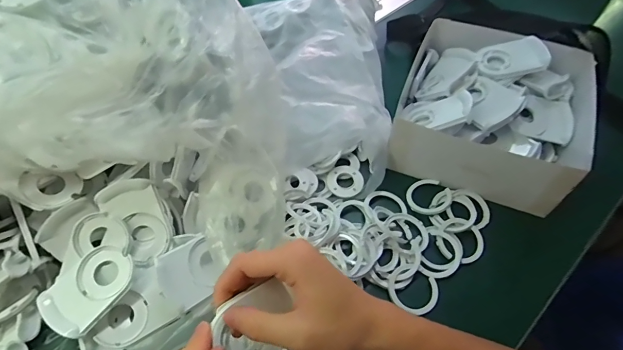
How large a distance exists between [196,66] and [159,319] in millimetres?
261

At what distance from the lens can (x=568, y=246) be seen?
459 mm

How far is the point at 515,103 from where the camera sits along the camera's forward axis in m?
0.445

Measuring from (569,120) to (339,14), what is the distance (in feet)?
1.074

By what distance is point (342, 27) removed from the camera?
21.01 inches

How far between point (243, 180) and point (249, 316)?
19.7 centimetres

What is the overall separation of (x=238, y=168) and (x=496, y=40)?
0.385m

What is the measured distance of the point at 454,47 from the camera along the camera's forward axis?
1.806 feet

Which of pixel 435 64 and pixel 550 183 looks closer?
pixel 550 183

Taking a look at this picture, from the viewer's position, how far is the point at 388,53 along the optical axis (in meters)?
0.641

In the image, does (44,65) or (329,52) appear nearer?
(44,65)

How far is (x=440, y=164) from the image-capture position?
1.481ft

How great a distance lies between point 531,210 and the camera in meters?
0.450

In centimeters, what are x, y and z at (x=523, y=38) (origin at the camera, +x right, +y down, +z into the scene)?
(27.3, -17.6, 50.2)

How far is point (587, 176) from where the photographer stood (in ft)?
1.269

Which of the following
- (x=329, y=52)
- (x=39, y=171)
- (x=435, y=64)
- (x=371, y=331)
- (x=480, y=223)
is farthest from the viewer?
(x=435, y=64)

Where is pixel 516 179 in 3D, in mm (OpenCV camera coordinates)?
(222, 5, 422)

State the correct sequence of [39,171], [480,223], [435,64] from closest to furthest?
[39,171]
[480,223]
[435,64]

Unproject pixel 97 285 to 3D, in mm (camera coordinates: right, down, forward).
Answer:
(-205, 106, 371)

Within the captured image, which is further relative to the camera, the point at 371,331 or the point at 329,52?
the point at 329,52

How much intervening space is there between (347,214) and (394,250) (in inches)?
3.01

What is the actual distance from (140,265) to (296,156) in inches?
7.94

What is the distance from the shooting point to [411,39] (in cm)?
65.5
